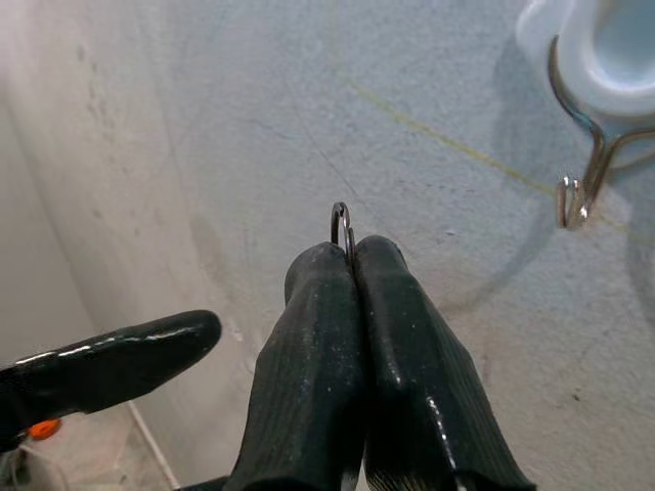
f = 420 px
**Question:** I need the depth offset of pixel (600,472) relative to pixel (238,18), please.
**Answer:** -6.5 cm

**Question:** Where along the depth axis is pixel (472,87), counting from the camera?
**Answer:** 11.1 cm

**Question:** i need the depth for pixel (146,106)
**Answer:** 32.0 cm

